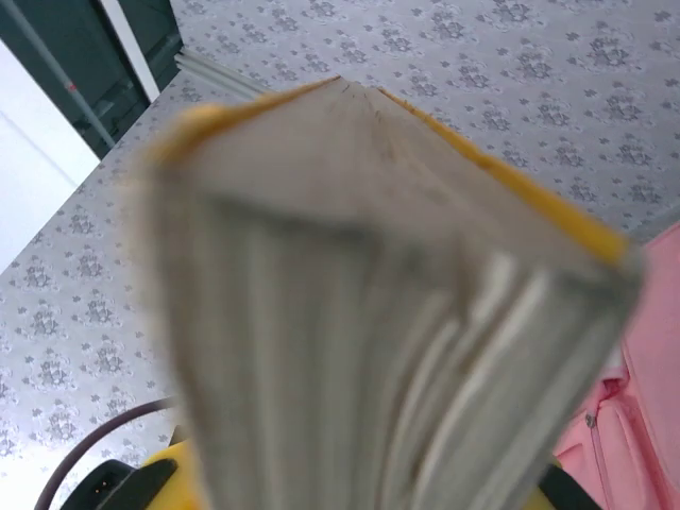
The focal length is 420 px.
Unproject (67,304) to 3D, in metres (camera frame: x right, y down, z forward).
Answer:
(-0.468, 0.083, 0.701)

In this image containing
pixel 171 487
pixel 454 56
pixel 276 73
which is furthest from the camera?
pixel 276 73

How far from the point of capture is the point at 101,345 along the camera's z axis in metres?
0.686

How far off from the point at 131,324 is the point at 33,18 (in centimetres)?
176.4

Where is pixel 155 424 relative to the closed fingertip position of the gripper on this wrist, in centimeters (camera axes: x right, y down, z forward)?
(-29.5, 23.2, 55.9)

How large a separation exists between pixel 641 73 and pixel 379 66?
0.365m

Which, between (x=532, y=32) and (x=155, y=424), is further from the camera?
(x=155, y=424)

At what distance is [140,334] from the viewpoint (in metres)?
0.700

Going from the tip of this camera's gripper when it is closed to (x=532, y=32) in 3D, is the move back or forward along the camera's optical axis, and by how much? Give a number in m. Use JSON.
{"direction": "forward", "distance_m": 0.429}

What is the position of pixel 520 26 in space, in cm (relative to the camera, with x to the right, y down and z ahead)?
(22.8, -29.3, 52.4)

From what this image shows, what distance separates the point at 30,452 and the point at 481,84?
88.1 centimetres

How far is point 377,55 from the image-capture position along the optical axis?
667mm

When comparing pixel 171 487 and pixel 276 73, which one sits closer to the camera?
pixel 171 487

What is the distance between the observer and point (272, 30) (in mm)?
723

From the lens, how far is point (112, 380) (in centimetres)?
67.0

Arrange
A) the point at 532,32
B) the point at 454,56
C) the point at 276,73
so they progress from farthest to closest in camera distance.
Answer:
the point at 276,73
the point at 454,56
the point at 532,32

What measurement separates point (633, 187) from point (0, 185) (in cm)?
223.5

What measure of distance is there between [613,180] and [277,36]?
613mm

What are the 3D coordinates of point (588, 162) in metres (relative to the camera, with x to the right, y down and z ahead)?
(0.389, -0.147, 0.648)

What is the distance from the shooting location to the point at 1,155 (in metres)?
1.726

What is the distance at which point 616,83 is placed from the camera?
1.726 ft

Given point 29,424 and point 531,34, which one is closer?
point 531,34

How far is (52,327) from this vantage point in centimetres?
68.6

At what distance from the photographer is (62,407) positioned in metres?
0.648

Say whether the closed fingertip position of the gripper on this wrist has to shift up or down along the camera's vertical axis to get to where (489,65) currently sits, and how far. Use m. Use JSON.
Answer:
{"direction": "up", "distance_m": 0.308}

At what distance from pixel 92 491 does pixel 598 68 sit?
2.155 feet

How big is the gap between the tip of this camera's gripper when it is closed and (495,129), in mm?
686
